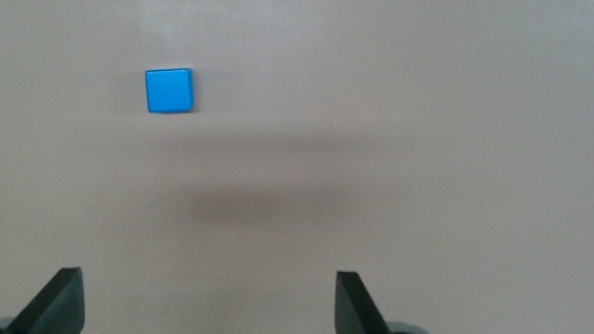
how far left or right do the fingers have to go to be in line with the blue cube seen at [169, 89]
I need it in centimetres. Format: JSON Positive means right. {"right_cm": -7.0}
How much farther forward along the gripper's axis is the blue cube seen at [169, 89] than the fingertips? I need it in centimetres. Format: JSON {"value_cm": 34.8}
